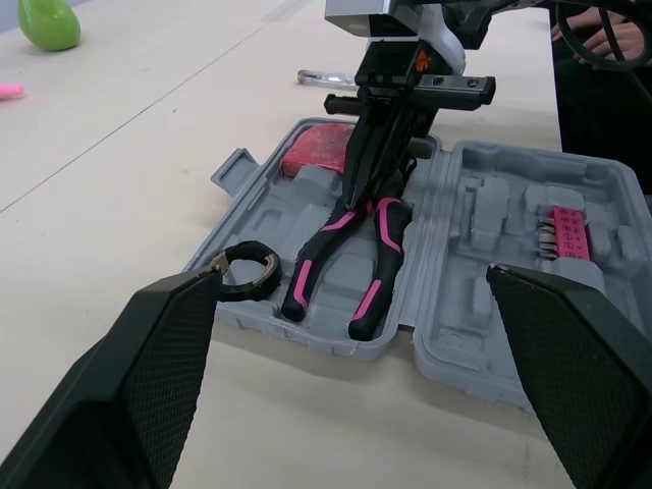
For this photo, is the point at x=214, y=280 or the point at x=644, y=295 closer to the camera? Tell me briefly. Should be the point at x=214, y=280.
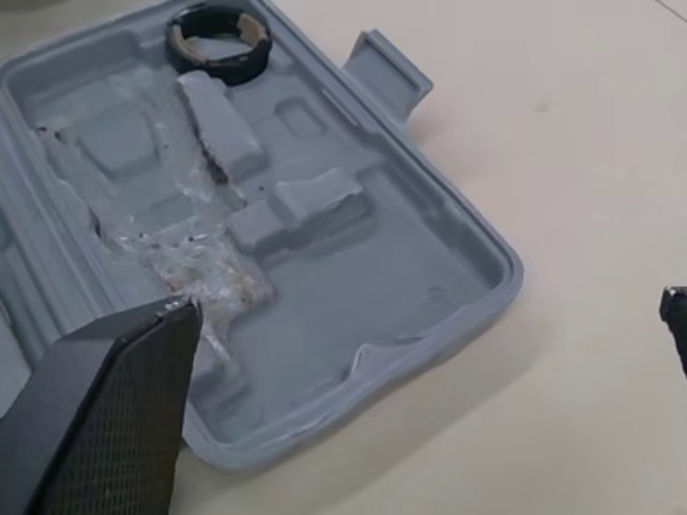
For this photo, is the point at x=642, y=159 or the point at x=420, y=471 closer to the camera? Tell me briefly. Should be the point at x=420, y=471.
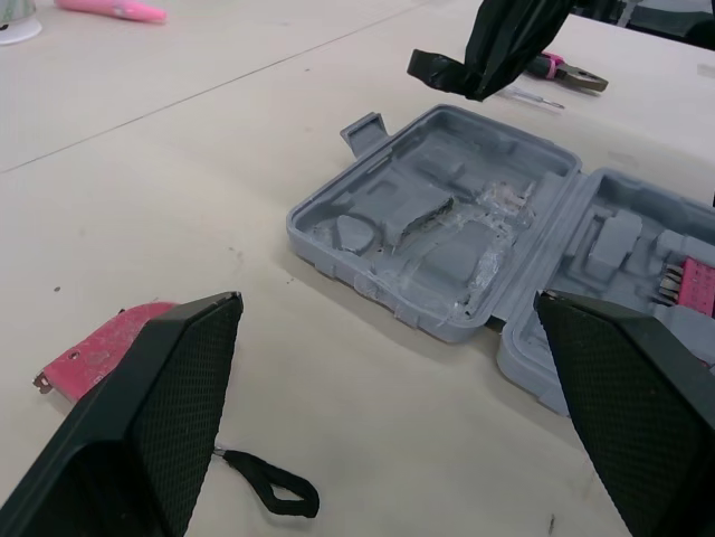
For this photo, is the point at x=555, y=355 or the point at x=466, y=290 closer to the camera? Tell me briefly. Should be the point at x=555, y=355.
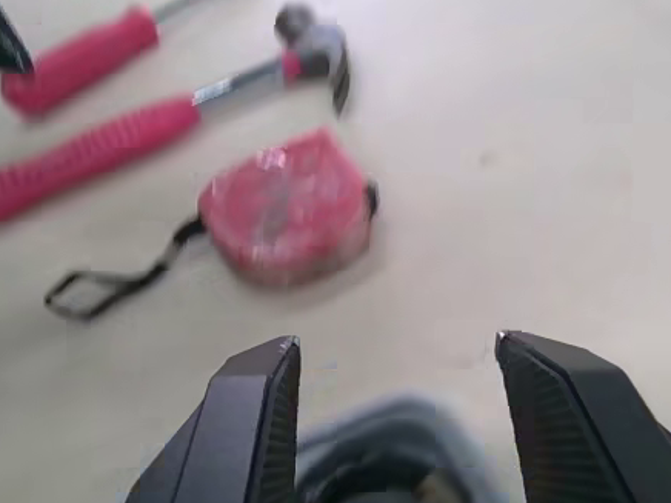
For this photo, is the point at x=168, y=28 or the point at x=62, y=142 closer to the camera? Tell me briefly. Should be the point at x=62, y=142.
